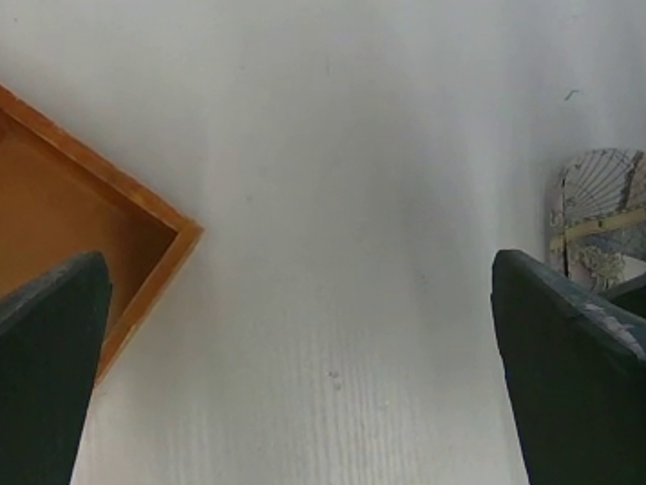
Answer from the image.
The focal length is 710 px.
Input: checking depth order, the point at (594, 344) or the point at (449, 353) nearer the camera?
Output: the point at (594, 344)
Input: checking depth order, the point at (330, 33) or the point at (42, 420) nearer the camera?
Output: the point at (42, 420)
Input: checking depth order, the point at (84, 319) or the point at (608, 138) nearer the camera?
Output: the point at (84, 319)
Input: Distance of the point at (408, 76) from the lens? Measure in m.
Output: 0.321 m
